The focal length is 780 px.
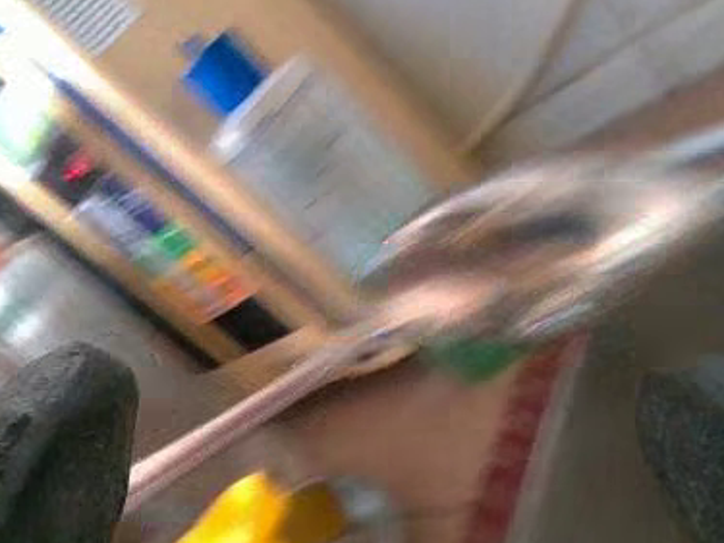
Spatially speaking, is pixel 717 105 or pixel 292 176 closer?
pixel 292 176

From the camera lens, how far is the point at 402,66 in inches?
19.93

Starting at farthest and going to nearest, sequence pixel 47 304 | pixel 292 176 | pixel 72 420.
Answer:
pixel 47 304, pixel 292 176, pixel 72 420

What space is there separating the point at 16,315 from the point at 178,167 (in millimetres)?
112

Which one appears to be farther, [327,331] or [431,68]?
[431,68]

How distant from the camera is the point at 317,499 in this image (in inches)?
13.80

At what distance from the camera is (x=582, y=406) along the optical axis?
1.177 feet

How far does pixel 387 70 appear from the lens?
0.506m

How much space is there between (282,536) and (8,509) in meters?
0.291

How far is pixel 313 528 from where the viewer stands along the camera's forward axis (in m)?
0.348

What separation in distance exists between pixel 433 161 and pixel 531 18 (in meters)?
0.097

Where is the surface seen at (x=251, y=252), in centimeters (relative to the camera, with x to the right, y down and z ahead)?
(-5.6, -0.9, 39.5)

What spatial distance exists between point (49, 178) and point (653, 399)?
0.391 metres

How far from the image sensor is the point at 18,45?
1.163ft

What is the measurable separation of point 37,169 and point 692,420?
1.321 feet

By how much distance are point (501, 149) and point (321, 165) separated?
214 mm

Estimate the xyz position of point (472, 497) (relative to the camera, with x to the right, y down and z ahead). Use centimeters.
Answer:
(4.7, 9.7, 32.8)

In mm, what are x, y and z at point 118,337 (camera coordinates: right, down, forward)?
(-128, 34, 400)

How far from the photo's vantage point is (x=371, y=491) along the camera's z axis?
350mm

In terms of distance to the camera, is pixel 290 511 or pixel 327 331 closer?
pixel 290 511

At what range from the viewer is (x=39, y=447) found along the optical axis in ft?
0.224

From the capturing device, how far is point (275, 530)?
0.331 m

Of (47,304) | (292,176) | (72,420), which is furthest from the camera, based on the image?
(47,304)
